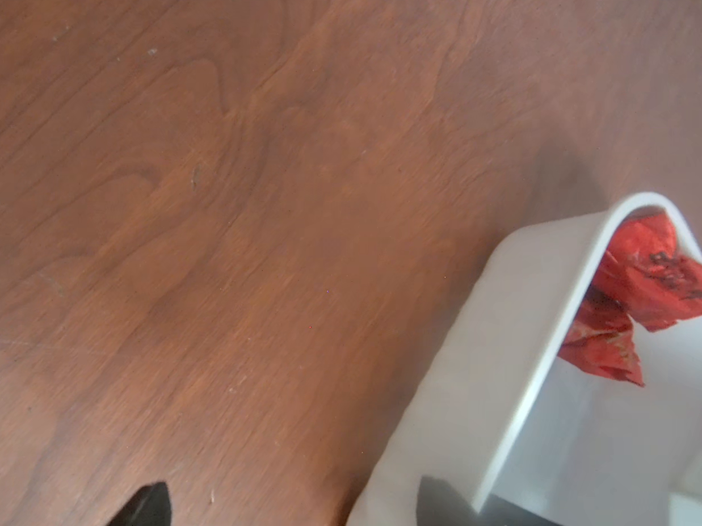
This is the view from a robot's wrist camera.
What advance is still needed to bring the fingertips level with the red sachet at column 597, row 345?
12.2 cm.

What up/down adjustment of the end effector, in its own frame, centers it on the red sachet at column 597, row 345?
5.1 cm down.

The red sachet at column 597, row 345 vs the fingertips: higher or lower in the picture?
Higher.

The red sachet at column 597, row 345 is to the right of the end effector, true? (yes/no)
Yes.

